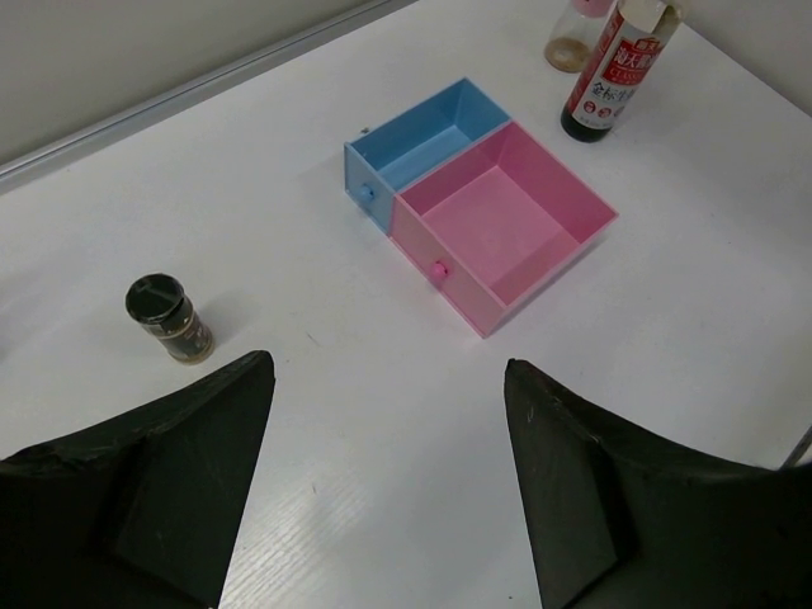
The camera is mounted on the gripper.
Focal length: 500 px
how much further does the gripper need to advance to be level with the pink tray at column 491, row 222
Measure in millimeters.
341 millimeters forward.
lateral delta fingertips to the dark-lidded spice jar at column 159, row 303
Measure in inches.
Roughly 6.9 inches to the left for the dark-lidded spice jar at column 159, row 303.
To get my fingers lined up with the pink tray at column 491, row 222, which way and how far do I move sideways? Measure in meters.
Should be 0.097 meters to the right.
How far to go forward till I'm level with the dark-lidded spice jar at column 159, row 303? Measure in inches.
Roughly 5.9 inches.
